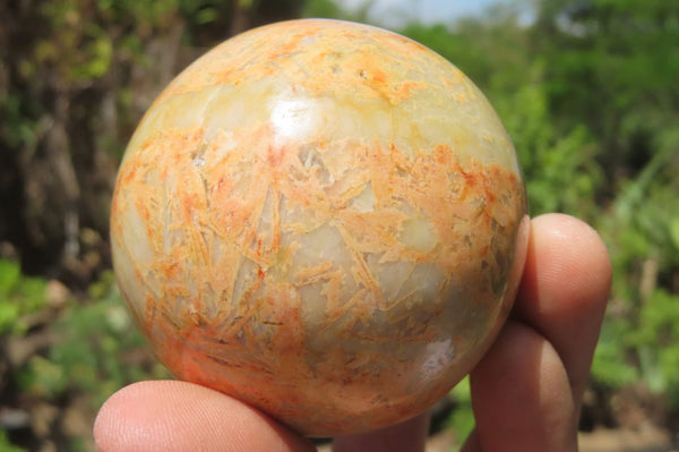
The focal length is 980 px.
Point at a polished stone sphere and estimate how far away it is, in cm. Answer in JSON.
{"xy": [321, 223], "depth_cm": 14.2}
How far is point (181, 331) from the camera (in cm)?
14.9
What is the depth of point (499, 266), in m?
0.152
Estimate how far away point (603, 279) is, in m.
0.175
